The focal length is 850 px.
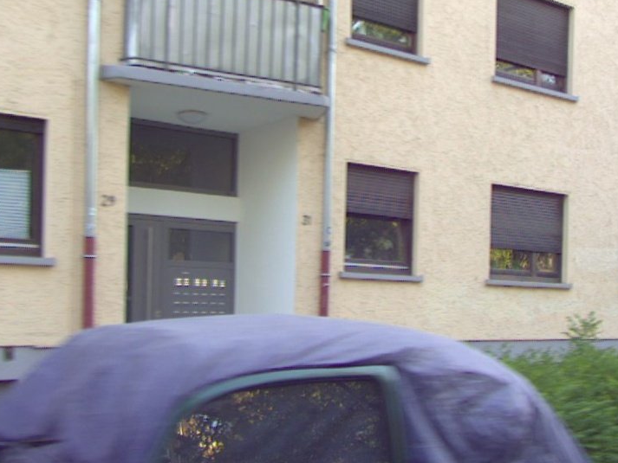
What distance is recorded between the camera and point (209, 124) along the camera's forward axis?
35.8 ft

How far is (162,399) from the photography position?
7.12ft

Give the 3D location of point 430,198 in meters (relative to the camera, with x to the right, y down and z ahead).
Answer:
(1.61, -0.41, 11.48)

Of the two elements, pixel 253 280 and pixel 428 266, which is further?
pixel 428 266

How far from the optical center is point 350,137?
1064 cm

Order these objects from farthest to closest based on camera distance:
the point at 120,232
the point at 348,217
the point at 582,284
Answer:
the point at 582,284
the point at 348,217
the point at 120,232

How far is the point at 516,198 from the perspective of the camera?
12.6 m

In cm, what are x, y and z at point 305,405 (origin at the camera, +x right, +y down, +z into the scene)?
(-1, 49, 244)

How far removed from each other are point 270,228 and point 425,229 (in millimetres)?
2232

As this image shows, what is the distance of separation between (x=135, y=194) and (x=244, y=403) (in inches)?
321

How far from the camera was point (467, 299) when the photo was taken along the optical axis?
11823 mm

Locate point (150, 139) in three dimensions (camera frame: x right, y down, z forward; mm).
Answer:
(-2255, -1232, 12182)

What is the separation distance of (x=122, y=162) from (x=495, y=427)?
6699 mm

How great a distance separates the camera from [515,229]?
1261 centimetres

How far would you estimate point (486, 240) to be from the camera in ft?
40.2

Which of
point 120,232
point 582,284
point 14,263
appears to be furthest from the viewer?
point 582,284

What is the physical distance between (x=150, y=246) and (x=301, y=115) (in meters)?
2.35

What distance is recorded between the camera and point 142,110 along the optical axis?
10.2m

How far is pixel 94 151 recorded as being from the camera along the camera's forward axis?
28.4 ft

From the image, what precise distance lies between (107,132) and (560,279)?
7.39 m

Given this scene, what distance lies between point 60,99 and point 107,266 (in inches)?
64.5

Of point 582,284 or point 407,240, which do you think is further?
point 582,284

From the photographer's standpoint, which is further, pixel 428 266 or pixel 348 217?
pixel 348 217
